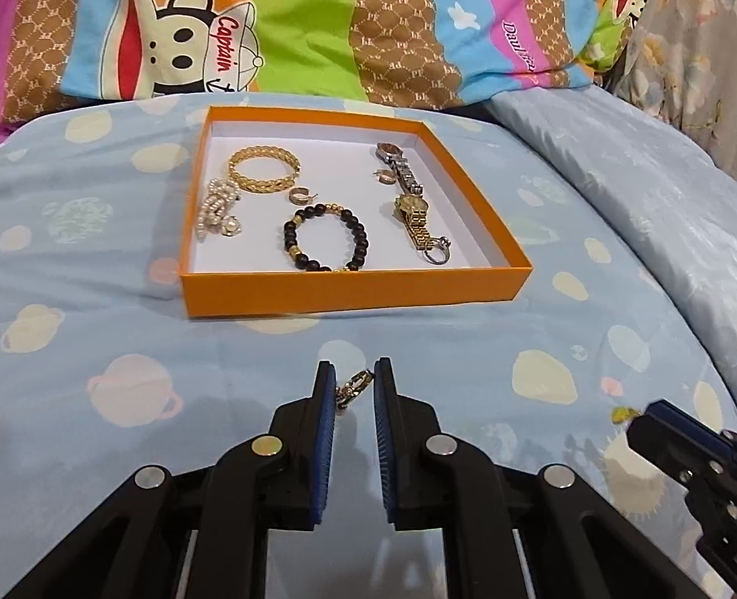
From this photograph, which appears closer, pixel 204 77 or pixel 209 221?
pixel 209 221

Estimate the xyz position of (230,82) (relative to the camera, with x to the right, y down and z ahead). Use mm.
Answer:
(-170, -266, 401)

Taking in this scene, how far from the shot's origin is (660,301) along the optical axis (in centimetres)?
30.8

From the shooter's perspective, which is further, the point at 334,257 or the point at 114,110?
the point at 114,110

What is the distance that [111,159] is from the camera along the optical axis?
253 mm

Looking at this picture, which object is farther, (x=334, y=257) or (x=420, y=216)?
(x=420, y=216)

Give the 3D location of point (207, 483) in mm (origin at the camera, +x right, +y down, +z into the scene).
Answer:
(-32, 38, 68)

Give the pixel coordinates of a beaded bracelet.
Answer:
(327, 239)

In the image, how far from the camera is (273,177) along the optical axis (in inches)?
11.17

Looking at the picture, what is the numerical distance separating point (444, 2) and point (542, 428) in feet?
2.045

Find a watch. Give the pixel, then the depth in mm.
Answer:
(414,219), 272 mm

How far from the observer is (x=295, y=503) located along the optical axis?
6.9 centimetres

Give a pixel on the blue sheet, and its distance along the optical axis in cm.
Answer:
(40,366), 14.4 cm

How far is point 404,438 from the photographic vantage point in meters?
0.086

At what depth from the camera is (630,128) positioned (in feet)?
2.068

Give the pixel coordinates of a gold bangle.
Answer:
(264,169)

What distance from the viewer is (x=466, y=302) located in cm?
23.7

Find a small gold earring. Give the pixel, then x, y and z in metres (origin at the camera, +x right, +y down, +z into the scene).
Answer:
(354,389), at (-0.007, 0.043, 0.180)

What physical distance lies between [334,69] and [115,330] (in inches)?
17.71

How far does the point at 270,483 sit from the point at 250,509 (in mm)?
12

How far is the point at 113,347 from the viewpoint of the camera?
6.51 inches

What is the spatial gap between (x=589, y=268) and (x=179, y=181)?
35.2 centimetres
